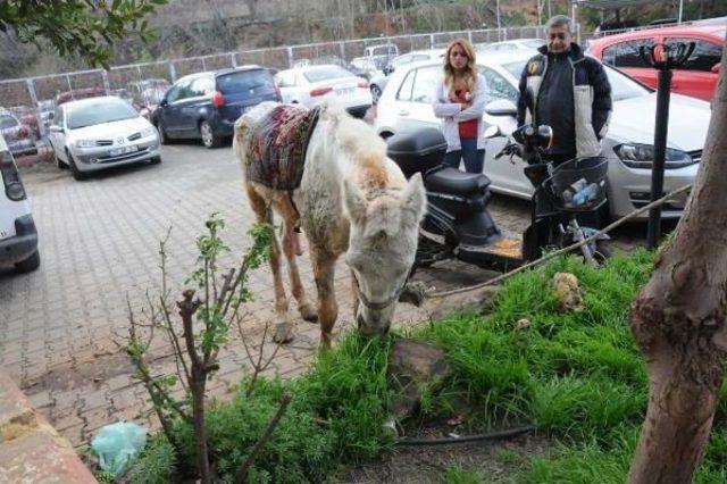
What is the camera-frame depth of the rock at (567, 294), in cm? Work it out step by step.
Edge pixels: (567, 272), (567, 311)
Physical span across the line of sight ≈ 26.9 cm
Span in pixels = 311 - 272 = 39 px
Focal length ≈ 570 px
Depth = focal length × physical span / span in pixels = 570 × 26.9 / 39 = 393.2 cm
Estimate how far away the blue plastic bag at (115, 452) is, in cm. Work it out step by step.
Edge pixels: (90, 443), (146, 443)
Physical span across the line of sight ≈ 29.3 cm
Span in pixels = 146 - 90 = 56 px
Depth = focal length × physical span / span in pixels = 570 × 29.3 / 56 = 298.2 cm
